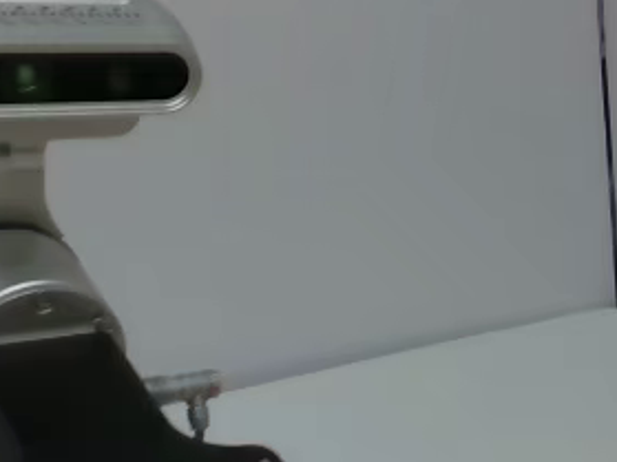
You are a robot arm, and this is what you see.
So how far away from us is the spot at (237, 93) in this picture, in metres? 0.876
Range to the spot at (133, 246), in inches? 34.8
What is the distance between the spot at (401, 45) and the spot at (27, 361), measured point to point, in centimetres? 53.5
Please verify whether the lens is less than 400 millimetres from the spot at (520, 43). no
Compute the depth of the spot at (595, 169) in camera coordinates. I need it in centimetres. 95.7
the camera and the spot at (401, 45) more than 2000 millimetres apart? no
